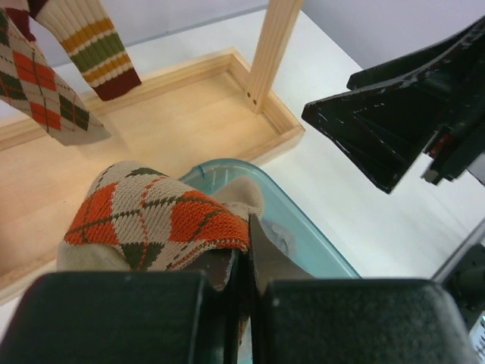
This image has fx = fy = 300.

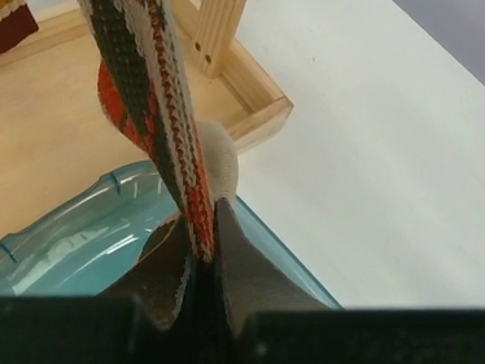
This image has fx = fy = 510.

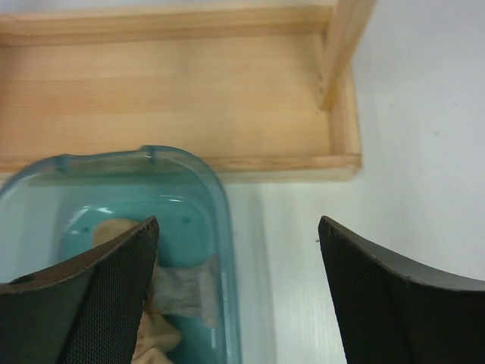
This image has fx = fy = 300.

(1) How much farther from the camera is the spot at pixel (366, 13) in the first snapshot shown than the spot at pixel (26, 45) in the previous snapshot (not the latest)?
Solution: 18.9 centimeters
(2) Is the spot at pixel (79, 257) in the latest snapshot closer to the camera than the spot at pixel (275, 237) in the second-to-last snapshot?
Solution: yes
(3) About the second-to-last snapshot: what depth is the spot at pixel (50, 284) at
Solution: 44.2 centimeters
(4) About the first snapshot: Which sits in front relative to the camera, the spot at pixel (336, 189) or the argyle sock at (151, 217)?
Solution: the argyle sock at (151, 217)
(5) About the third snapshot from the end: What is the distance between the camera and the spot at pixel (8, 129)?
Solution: 43.2 centimeters
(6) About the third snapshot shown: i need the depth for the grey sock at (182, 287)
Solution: 32.4 centimeters
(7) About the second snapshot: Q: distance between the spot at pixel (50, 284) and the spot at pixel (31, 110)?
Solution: 18.6 centimeters
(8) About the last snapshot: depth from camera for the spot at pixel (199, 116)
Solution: 39.5 centimeters
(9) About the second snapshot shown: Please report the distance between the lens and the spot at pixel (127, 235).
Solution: 48.1 centimeters
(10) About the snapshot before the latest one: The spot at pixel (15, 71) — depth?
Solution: 52.7 centimeters
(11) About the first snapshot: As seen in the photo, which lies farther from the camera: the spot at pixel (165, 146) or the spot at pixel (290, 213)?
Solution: the spot at pixel (165, 146)
